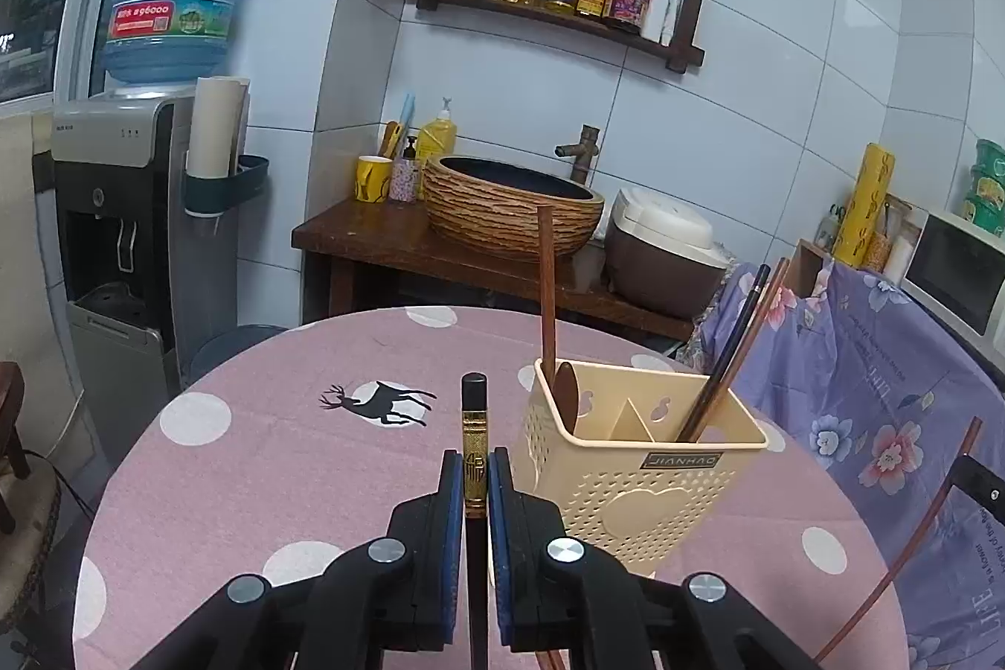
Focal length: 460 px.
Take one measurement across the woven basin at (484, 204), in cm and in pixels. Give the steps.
Real span ≈ 34.1 cm
Edge pixels: (424, 189), (592, 233)
Span in pixels = √((592 - 424)² + (233 - 189)²) = 174 px
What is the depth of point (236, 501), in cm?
29.5
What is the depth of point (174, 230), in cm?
64.6
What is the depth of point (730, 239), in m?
1.164
